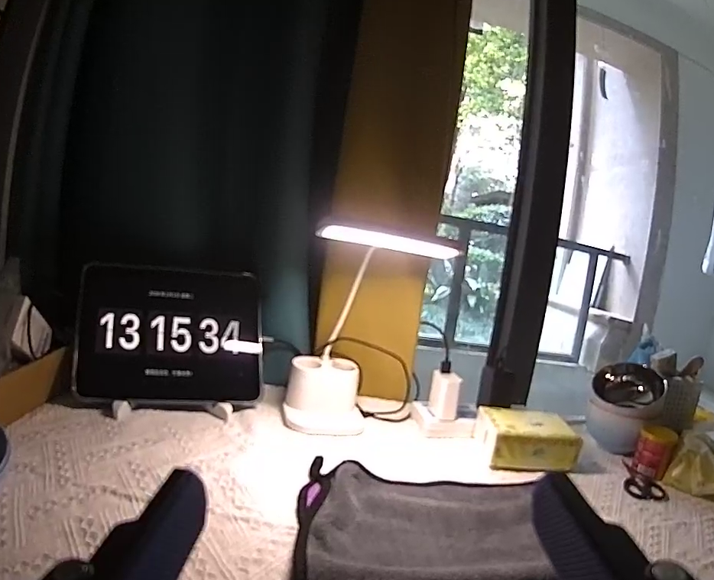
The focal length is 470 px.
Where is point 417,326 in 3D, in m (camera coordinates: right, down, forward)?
(0.083, 0.050, 0.637)

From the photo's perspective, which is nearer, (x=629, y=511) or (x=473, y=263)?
(x=629, y=511)

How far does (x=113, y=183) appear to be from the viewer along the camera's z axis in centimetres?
59.3

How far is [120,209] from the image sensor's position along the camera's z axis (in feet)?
1.970

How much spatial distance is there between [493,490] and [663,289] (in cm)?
231.4

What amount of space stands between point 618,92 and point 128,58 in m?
2.803

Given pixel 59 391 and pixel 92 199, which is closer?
pixel 59 391

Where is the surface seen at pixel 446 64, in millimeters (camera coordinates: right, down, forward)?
(116, -302, 564)

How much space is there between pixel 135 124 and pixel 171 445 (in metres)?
0.436

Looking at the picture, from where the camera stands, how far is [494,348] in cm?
83.1

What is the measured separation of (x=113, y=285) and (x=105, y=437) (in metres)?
0.205

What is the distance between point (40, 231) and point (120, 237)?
12.8 cm

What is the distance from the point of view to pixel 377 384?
2.165 feet

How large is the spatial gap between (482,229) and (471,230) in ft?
0.216

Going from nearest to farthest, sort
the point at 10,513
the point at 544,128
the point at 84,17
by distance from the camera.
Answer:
1. the point at 10,513
2. the point at 84,17
3. the point at 544,128

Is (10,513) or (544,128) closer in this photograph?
(10,513)

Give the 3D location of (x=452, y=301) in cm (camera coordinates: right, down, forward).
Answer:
(49.0, 5.4, 238.6)

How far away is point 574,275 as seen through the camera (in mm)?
2410

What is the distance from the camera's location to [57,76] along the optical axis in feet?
1.677

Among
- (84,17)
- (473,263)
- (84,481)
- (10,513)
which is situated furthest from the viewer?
(473,263)

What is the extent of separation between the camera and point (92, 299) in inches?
21.03

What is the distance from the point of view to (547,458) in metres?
0.515

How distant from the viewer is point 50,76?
50.1cm
